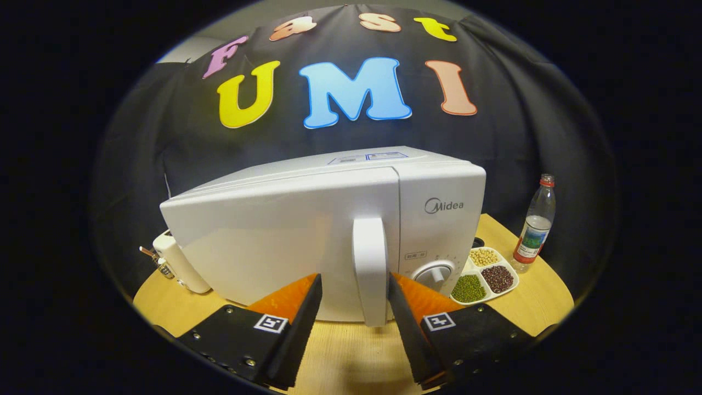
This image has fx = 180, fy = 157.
the door handle width estimate: 20 mm
the microwave depth (from camera): 123 mm
the dial/the door handle closer to camera: the door handle
